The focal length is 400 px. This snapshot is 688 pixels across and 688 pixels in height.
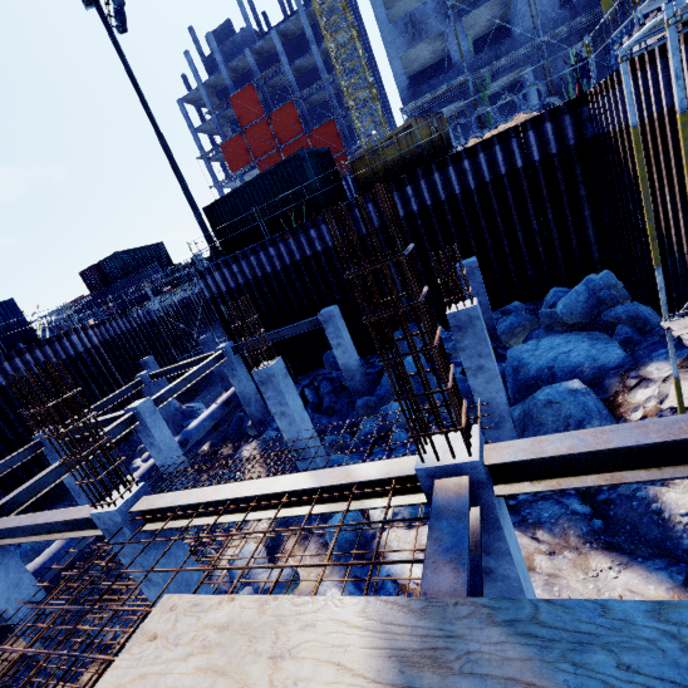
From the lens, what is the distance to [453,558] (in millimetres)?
2879

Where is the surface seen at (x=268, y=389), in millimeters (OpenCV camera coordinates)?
(-1967, 1196, 10217)

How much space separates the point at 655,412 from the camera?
7720mm

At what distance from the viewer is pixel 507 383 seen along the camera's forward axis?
410 inches

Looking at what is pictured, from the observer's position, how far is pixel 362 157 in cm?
1684

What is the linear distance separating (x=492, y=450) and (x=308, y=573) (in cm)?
778

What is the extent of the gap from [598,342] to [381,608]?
9287 millimetres

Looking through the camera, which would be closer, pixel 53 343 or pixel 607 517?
pixel 607 517

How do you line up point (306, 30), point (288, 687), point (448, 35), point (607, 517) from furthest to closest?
point (306, 30) > point (448, 35) > point (607, 517) > point (288, 687)

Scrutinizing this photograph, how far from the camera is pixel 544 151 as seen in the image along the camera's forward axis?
43.4 feet

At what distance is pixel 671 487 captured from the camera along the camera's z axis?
692 centimetres

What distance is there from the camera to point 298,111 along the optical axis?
50.4 metres

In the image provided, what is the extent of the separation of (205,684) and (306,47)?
64700 mm

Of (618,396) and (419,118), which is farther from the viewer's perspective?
(419,118)

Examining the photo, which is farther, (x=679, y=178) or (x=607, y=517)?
(x=679, y=178)

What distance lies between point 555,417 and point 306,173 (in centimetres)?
1293

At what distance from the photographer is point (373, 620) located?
2.59 m

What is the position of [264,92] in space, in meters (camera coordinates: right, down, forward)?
(-10.29, -32.02, 52.52)

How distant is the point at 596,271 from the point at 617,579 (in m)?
10.8

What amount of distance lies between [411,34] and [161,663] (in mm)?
32354

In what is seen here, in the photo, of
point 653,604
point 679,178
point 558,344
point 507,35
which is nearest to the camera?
point 653,604

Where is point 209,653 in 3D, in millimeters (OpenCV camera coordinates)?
(-992, 2270, 2811)

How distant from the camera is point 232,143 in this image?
54.0 meters
